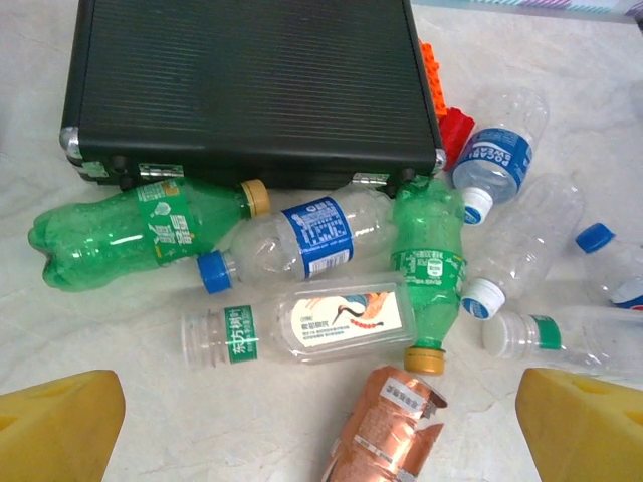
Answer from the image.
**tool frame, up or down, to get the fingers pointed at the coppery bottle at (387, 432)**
down

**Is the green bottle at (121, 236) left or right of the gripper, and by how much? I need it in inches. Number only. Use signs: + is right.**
-5.1

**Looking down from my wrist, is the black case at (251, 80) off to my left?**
yes

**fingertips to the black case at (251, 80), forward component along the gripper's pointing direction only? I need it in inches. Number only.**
10.7

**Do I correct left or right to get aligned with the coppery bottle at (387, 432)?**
right

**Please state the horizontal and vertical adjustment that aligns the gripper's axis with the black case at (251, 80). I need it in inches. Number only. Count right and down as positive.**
(-2.0, -2.0)

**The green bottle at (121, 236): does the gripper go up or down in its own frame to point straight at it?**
down

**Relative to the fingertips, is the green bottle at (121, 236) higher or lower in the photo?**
higher

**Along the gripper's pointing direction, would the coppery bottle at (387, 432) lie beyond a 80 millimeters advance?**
yes

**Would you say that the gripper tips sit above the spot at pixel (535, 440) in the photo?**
yes

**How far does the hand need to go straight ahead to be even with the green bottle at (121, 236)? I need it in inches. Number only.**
6.6

